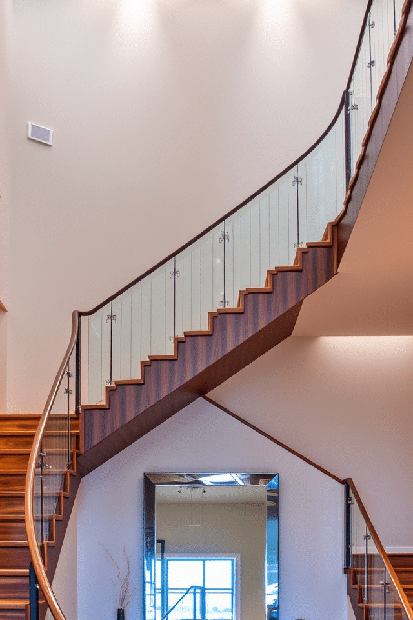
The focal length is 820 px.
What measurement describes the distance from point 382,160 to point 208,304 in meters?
2.75

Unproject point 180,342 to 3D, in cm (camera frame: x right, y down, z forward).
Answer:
(-23, 29, 710)

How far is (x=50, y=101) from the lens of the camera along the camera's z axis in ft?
31.2

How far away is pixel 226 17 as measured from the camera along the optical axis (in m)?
9.84

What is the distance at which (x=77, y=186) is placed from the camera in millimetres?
9401

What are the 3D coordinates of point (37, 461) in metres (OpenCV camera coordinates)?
(-1.16, 1.04, 5.54)

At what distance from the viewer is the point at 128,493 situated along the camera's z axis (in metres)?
7.93

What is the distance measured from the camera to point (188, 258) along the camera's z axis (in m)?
7.67

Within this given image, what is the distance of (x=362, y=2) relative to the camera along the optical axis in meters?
9.88

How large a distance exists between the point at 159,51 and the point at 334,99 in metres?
2.10

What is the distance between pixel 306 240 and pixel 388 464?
2.71 m

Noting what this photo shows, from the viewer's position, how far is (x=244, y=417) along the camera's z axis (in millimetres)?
8567

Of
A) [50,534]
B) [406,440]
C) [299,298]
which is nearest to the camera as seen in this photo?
[50,534]

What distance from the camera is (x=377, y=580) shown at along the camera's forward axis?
6587 millimetres

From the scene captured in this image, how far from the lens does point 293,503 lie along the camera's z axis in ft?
25.9

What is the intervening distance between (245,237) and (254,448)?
211 centimetres

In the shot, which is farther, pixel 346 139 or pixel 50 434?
pixel 346 139

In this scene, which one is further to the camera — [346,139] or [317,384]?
[317,384]

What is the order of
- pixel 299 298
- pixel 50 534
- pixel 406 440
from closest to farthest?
pixel 50 534, pixel 299 298, pixel 406 440

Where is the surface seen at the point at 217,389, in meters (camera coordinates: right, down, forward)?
(0.12, 0.84, 8.60)

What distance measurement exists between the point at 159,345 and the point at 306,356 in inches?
77.7

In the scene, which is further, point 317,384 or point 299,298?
point 317,384

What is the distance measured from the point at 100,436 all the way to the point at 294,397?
8.13 feet
